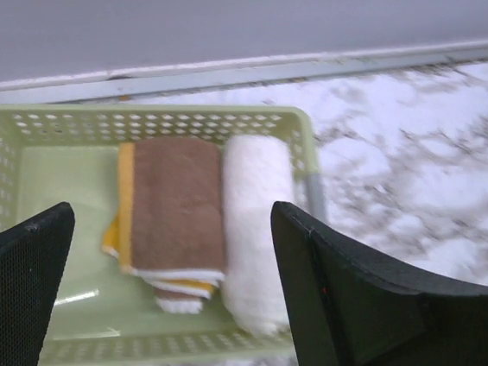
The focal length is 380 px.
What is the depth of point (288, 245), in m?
0.127
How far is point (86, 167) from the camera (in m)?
0.392
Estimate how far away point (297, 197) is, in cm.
34.4
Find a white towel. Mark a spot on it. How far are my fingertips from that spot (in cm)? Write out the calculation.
Where the fingertips would meet: pixel (171, 210), depth ≈ 14.9 cm
White towel: pixel (256, 158), depth ≈ 33.7 cm
Ahead = object depth − fingertip depth = 33.7 − 14.9 = 18.8 cm
Right of the fingertips ≈ 6.7 cm
Down from the fingertips ≈ -2.3 cm
Total distance = √(ahead² + right² + down²) = √(18.8² + 6.7² + (-2.3)²) = 20.1 cm
